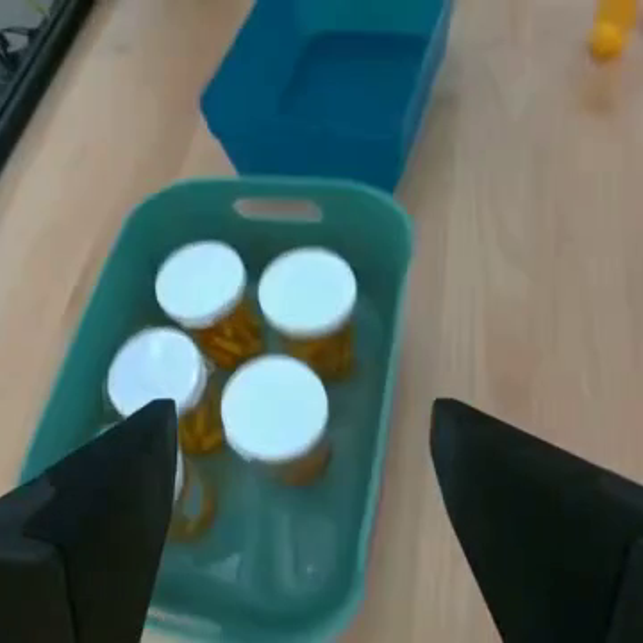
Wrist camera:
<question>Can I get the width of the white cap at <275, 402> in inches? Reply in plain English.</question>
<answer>Edge to edge, the white cap at <275, 402> spans 1.7 inches.</answer>
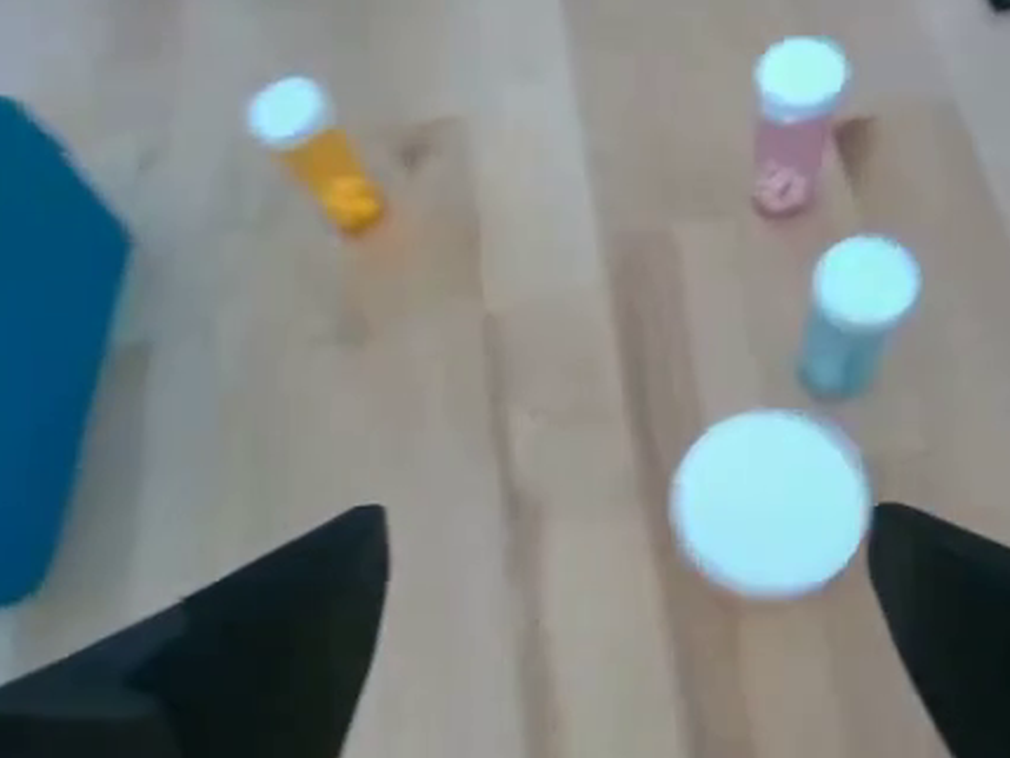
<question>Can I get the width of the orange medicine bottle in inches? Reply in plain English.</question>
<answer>Edge to edge, the orange medicine bottle spans 0.9 inches.</answer>
